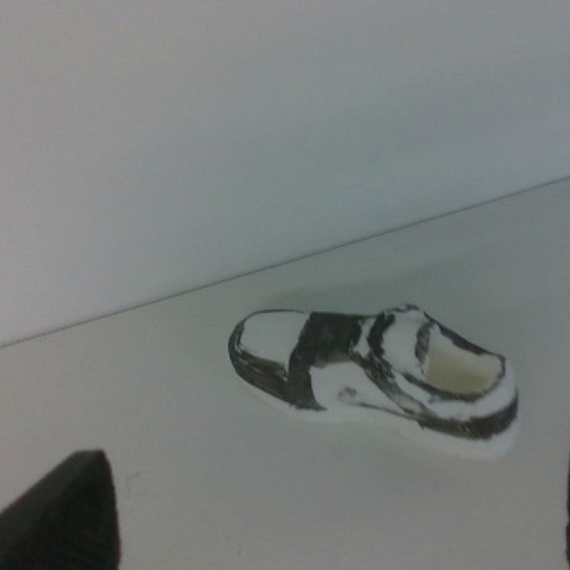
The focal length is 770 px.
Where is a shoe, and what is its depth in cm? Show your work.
Location: (378, 378)
Edge pixels: (232, 331), (518, 399)
Apparent span = √((518 - 232)² + (399 - 331)²) = 294 px
Real span ≈ 16.6 cm
Depth = focal length · real span / apparent span = 770 · 16.6 / 294 = 43.5 cm
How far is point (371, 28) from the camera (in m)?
0.411
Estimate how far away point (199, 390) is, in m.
0.461
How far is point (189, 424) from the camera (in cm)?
44.7
